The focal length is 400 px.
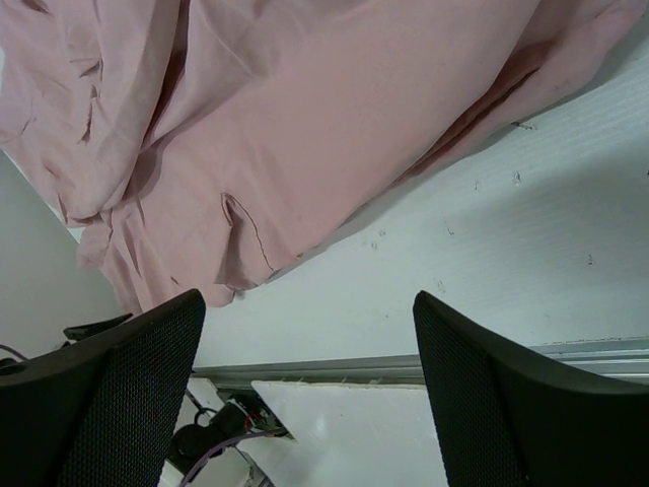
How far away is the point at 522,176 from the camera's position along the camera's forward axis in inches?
7.64

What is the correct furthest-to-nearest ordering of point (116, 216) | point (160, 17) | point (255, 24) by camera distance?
point (116, 216), point (160, 17), point (255, 24)

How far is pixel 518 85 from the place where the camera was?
0.515 ft

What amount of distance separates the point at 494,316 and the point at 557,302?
4.1 centimetres

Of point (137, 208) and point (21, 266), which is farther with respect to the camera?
point (21, 266)

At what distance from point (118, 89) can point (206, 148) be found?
0.075 metres

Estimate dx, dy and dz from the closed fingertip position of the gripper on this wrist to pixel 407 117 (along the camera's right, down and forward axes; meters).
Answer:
(0.042, -0.074, 0.023)

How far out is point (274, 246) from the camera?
310 millimetres

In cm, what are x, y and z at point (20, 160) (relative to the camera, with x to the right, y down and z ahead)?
(-56.9, -16.6, 73.5)

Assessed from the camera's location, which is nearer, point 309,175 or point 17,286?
point 309,175

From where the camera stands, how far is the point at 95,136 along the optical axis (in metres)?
0.365

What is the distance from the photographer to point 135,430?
0.309 feet

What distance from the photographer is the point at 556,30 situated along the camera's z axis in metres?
0.142

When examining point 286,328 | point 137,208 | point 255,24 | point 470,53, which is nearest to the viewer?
point 470,53

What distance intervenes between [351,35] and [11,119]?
71.4 centimetres

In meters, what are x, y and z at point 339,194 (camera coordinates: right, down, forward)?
(0.008, -0.032, 0.229)

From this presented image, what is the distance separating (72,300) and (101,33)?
2.558ft

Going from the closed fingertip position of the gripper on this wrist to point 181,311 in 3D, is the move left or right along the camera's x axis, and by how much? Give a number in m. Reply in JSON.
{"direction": "left", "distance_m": 0.039}

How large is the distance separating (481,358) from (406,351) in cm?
25.8

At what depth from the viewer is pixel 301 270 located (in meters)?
0.362

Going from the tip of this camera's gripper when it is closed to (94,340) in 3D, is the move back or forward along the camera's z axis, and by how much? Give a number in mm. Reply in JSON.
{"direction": "back", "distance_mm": 56}

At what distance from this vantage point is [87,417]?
75 mm

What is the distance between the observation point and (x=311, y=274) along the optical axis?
357 millimetres

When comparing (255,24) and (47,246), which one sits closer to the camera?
(255,24)

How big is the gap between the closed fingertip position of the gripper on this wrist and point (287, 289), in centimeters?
25.0

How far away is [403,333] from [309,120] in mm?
184

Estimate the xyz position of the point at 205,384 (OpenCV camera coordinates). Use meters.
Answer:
(-0.245, 0.276, 0.813)
